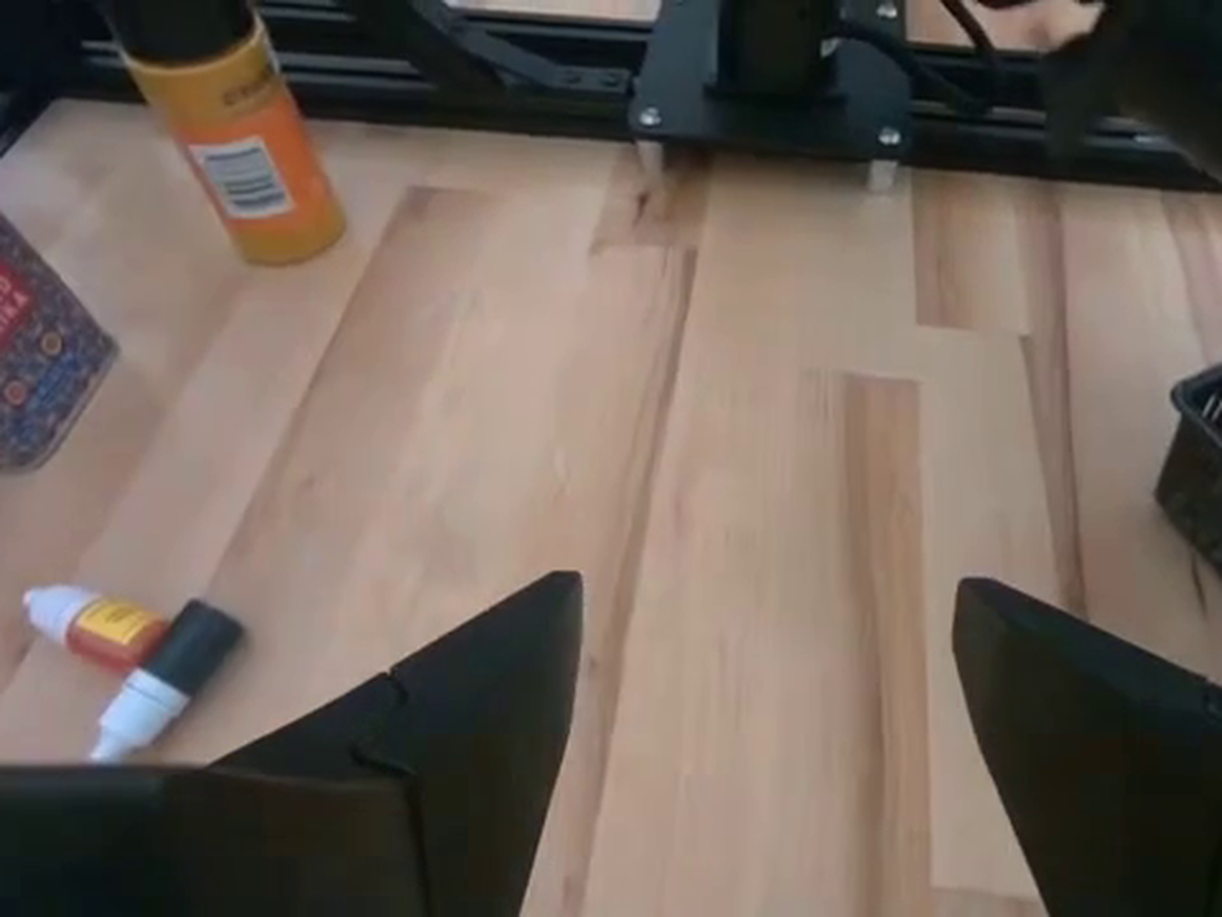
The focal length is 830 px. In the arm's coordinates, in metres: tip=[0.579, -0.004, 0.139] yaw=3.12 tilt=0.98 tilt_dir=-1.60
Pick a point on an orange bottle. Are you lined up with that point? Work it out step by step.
Orange bottle: pixel (194, 42)
Where the gripper would land, going straight down: (741, 836)
Offset right in the image ≈ -0.182 m
Offset up in the image ≈ 0.226 m
Image right, in the arm's axes = (cos(yaw), sin(yaw)) = (cos(3.12), sin(3.12)) = (-1.000, 0.022)
Image up, in the arm's axes = (-sin(yaw), cos(yaw)) = (-0.022, -1.000)
Move = offset right · image right + offset up · image up = -0.182 · (-1.000, 0.022) + 0.226 · (-0.022, -1.000) = (0.177, -0.230) m
Target = tip + move = (0.579, -0.004) + (0.177, -0.230) = (0.756, -0.234) m
Distance to move = √(0.177² + (-0.230)²) = 0.290 m
Lined up (within 0.02 m)? 0.290 ≥ 0.02, so no
